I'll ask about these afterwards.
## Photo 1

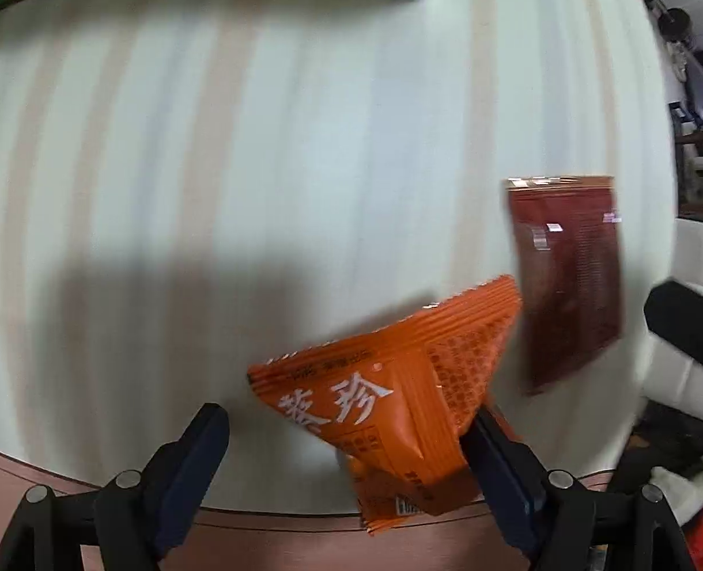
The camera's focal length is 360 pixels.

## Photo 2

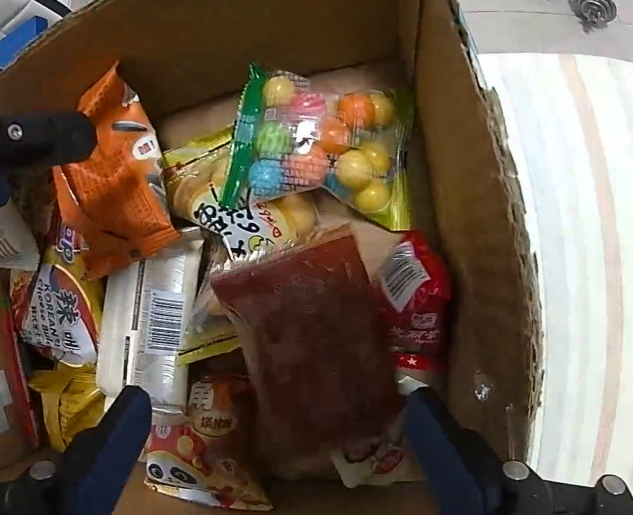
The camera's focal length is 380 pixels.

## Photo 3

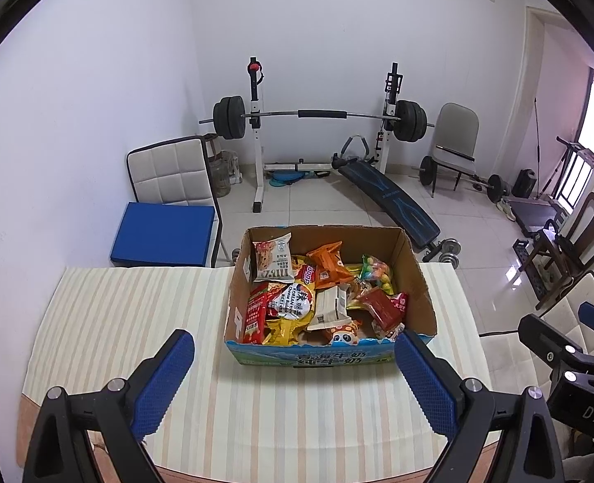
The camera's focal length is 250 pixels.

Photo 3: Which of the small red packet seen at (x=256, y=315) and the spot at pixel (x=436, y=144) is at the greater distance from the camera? the spot at pixel (x=436, y=144)
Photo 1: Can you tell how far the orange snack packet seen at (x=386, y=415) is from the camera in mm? approx. 96 mm
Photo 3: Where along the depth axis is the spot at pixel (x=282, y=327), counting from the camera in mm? approx. 413 mm
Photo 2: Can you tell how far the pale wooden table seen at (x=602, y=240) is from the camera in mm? approx. 173 mm
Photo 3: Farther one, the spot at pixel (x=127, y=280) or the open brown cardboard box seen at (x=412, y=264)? the spot at pixel (x=127, y=280)
